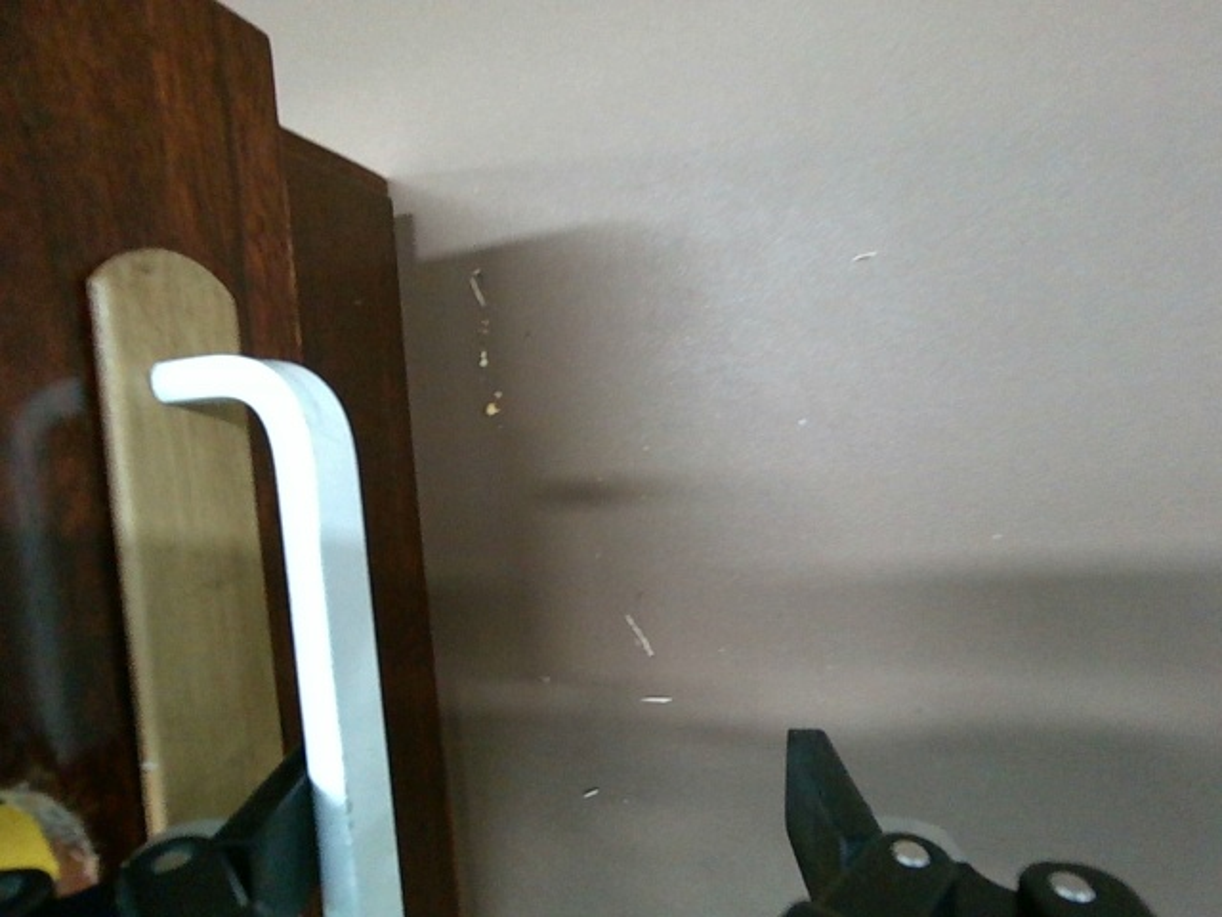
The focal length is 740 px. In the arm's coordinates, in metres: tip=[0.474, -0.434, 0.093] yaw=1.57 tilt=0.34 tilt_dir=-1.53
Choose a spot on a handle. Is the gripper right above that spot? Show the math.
Handle: pixel (316, 631)
Spot straight below the gripper: (687, 613)
Gap right in the image ≈ -0.026 m
Gap up in the image ≈ 0.038 m (measured in the arm's xy plane; from this camera angle, the point appears below the landing spot)
Image right, in the arm's axes = (cos(yaw), sin(yaw)) = (cos(1.57), sin(1.57)) = (0.001, 1.000)
Image up, in the arm's axes = (-sin(yaw), cos(yaw)) = (-1.000, 0.001)
Move = gap right × image right + gap up × image up = -0.026 × (0.001, 1.000) + 0.038 × (-1.000, 0.001) = (-0.038, -0.026) m
Goal = tip + move = (0.474, -0.434) + (-0.038, -0.026) = (0.436, -0.460) m
Distance to move = √((-0.038)² + (-0.026)²) = 0.046 m
Lined up (within 0.02 m)? 0.046 ≥ 0.02, so no
